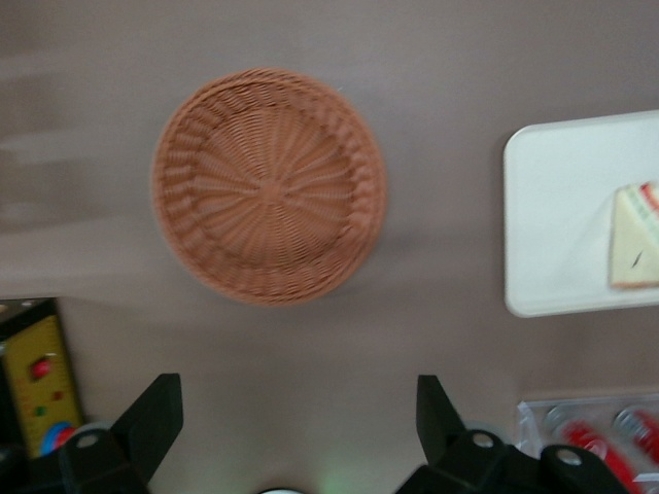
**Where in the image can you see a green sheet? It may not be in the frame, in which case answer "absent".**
absent

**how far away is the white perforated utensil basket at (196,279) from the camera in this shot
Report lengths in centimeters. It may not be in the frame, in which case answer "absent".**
absent

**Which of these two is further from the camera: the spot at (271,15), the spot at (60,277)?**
The spot at (60,277).

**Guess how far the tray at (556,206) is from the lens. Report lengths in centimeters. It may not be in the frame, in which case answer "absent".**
54.9 centimeters.

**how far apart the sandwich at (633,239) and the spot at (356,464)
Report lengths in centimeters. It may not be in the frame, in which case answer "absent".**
54.4 centimeters.

